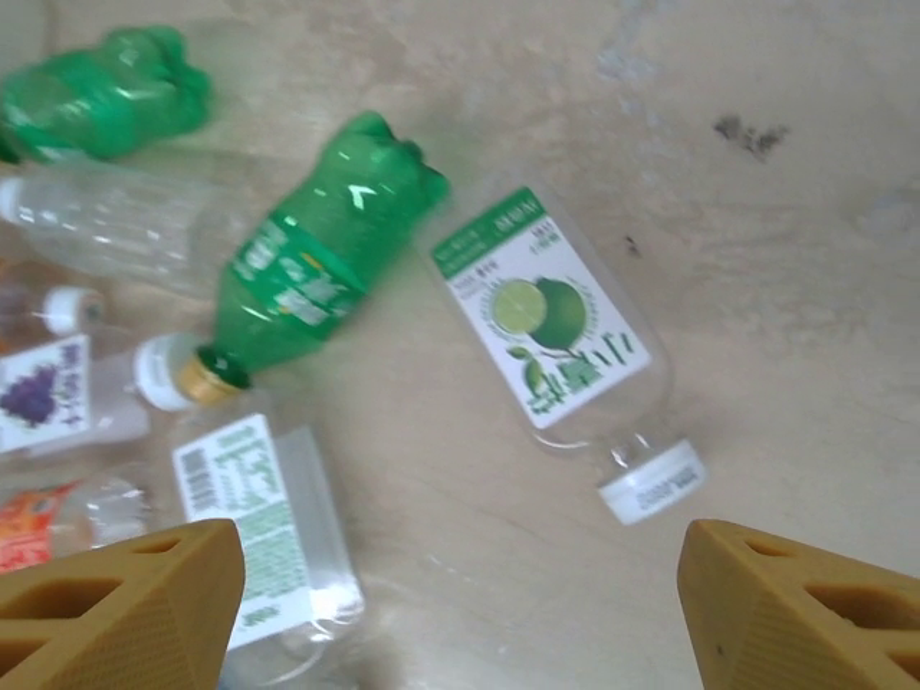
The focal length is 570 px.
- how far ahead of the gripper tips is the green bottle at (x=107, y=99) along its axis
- About 11.1in
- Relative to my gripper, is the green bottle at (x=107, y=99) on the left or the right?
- Left
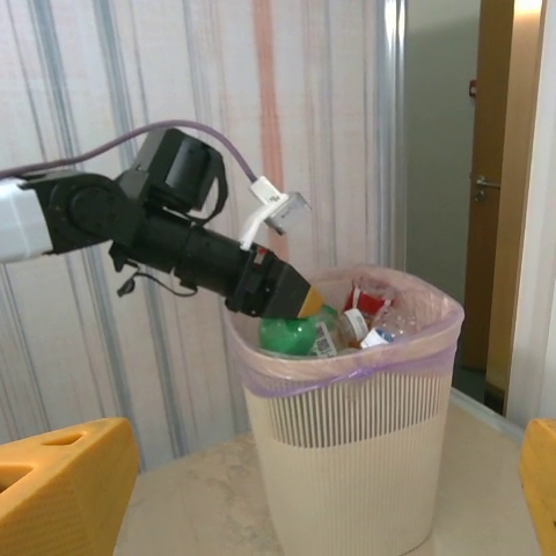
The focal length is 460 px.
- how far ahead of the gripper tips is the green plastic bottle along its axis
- About 12.7in
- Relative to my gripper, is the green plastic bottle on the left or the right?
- Left
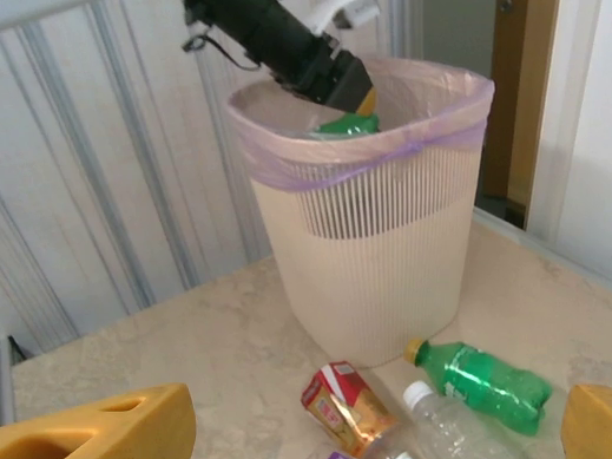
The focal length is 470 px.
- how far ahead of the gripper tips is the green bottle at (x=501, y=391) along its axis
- About 11.2in
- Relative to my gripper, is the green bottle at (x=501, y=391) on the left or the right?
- Right
